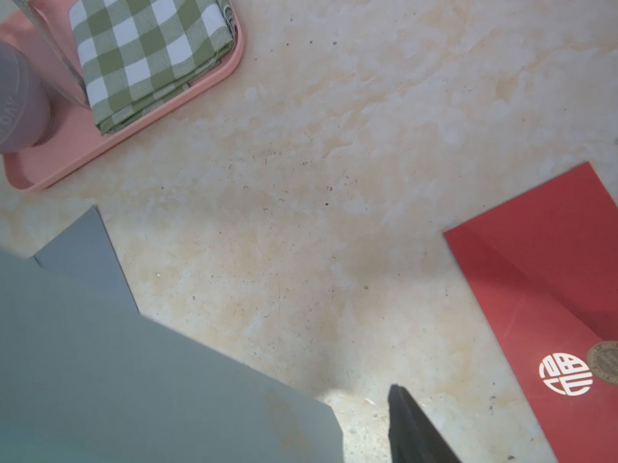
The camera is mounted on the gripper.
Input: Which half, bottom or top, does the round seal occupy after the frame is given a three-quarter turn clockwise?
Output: top
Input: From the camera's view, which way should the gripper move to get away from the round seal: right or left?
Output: left
